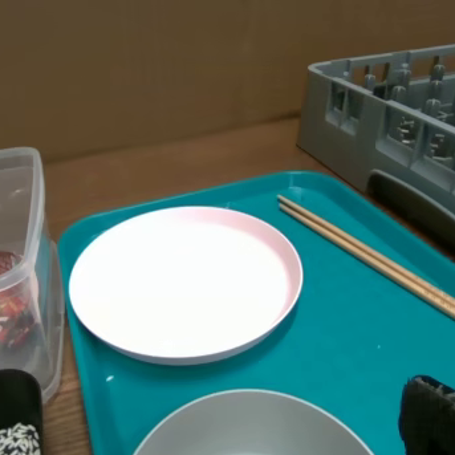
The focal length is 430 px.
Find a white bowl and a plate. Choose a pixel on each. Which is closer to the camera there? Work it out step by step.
White bowl: at (246, 433), depth ≈ 23.0 cm
Plate: at (185, 285), depth ≈ 36.1 cm
Depths: 23.0 < 36.1
Answer: white bowl
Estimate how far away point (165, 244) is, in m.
0.402
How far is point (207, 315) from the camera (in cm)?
33.2
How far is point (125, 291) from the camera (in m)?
0.355
